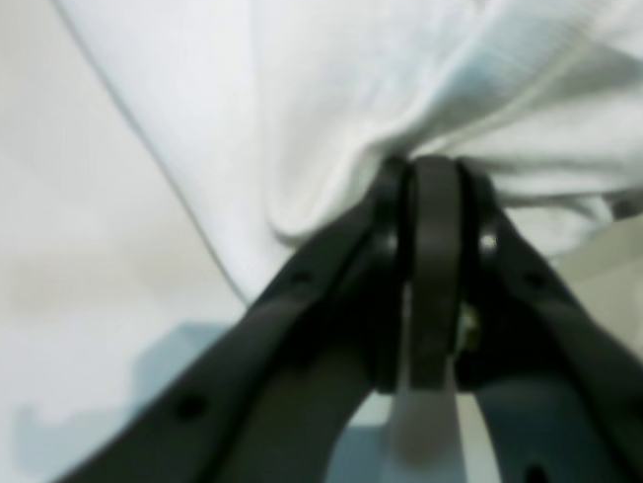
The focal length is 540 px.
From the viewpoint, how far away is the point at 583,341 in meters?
0.07

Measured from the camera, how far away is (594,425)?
5.6 centimetres

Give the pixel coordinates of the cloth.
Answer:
[382, 42]

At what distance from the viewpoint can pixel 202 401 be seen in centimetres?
6.8

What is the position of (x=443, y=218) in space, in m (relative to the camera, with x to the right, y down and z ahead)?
(0.022, -0.004, 0.092)

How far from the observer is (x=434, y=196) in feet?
0.31

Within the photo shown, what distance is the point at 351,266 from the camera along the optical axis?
90mm

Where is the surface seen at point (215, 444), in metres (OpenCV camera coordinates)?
(-0.011, 0.021, 0.060)

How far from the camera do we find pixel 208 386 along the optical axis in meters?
0.07

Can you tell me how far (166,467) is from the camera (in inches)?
2.28

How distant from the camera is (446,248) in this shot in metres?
0.09
